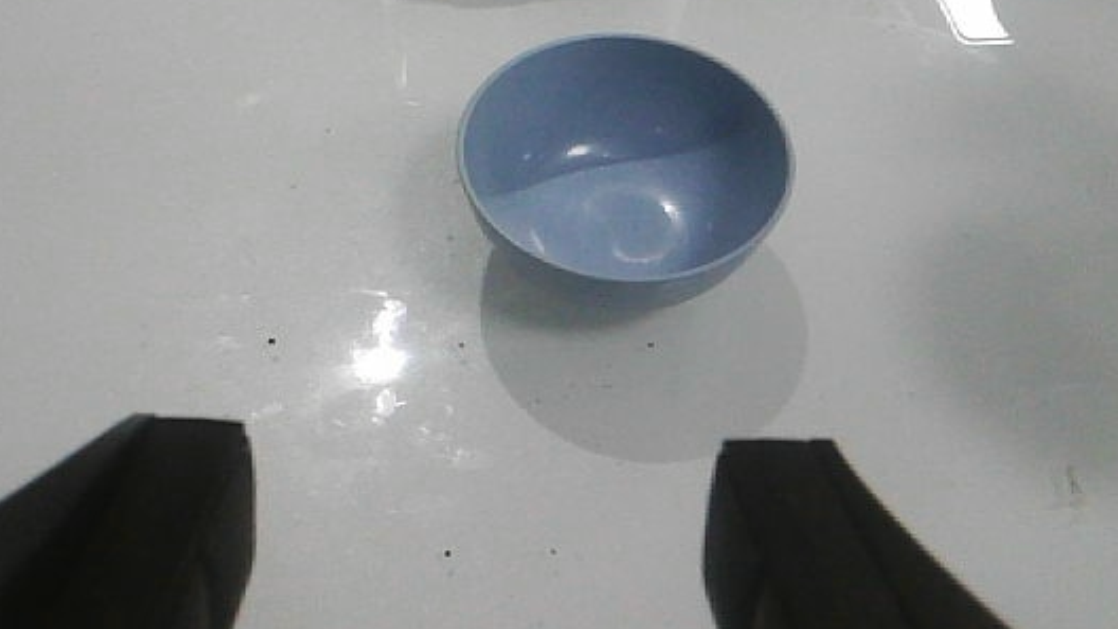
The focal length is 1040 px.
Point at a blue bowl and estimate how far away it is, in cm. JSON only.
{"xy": [627, 168], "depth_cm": 47.8}
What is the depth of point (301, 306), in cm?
44.0
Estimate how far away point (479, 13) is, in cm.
55.3
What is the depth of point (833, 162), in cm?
48.6
